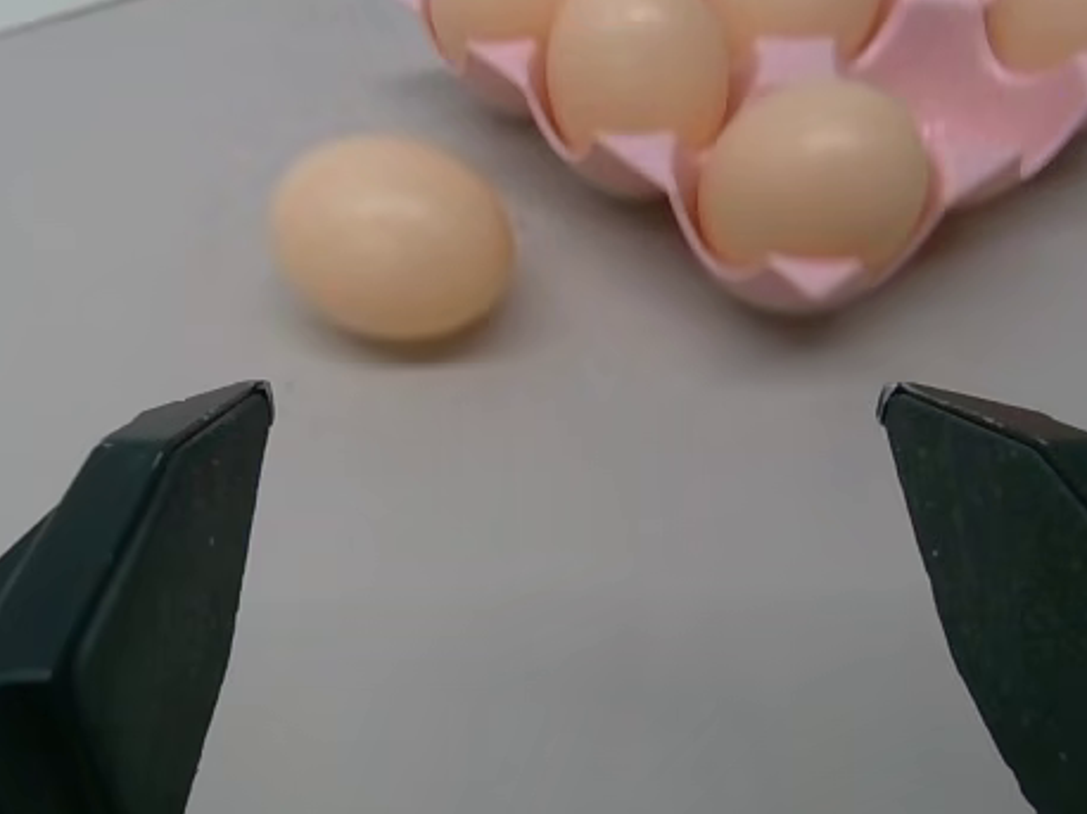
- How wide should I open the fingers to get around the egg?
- About 4.6 cm across.
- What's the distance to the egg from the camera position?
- I'd estimate 16.9 cm.
